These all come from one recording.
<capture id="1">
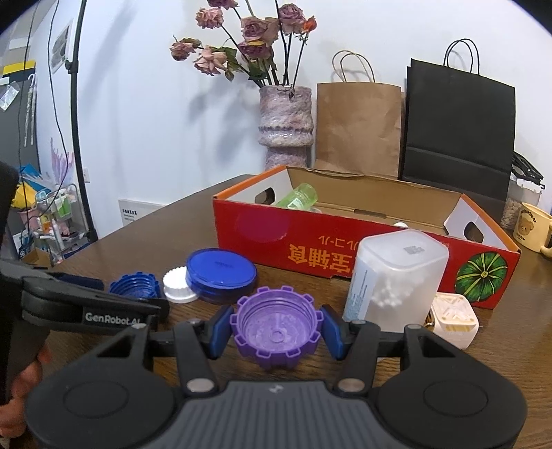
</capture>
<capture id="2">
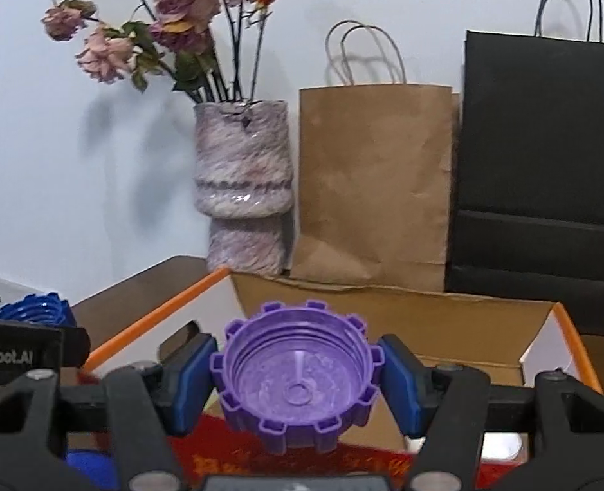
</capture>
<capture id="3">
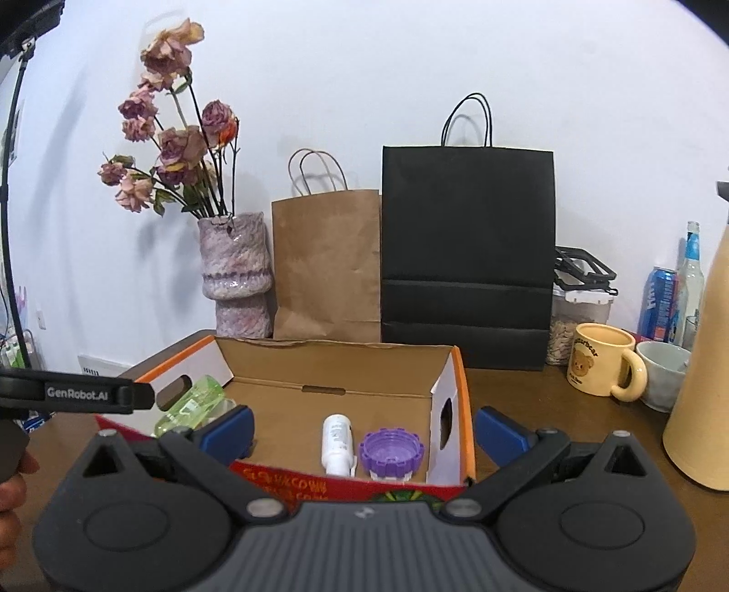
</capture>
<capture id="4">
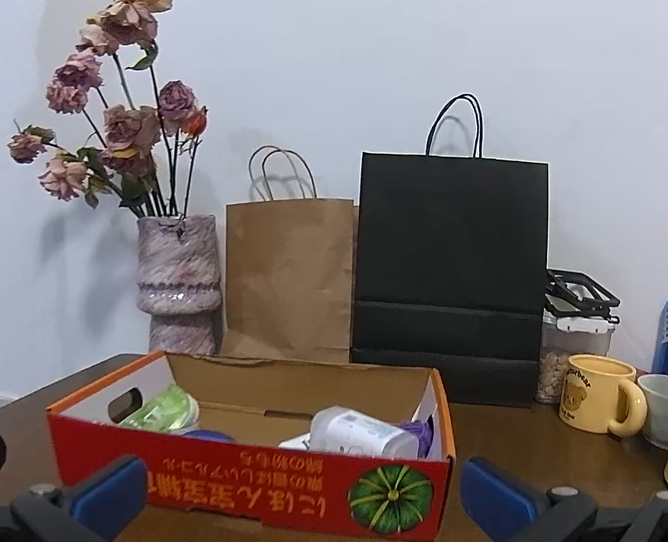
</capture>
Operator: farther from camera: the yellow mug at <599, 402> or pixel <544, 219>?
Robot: Looks like pixel <544, 219>.
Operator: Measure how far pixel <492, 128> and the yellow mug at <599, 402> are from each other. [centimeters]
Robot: Best guess: 42.7 cm.
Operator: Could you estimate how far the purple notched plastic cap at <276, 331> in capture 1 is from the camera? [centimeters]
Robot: Depth: 13.6 cm.
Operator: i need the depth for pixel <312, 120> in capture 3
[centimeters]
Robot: About 53.8 cm from the camera.
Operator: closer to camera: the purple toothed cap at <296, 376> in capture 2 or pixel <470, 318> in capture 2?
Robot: The purple toothed cap at <296, 376> in capture 2 is closer.
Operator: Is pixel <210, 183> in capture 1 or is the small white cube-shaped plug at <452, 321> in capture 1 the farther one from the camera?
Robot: Pixel <210, 183> in capture 1 lies farther out.
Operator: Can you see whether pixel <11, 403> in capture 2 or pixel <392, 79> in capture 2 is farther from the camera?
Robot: Pixel <392, 79> in capture 2 is farther.
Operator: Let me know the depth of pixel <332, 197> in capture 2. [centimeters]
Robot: Approximately 61.2 cm.
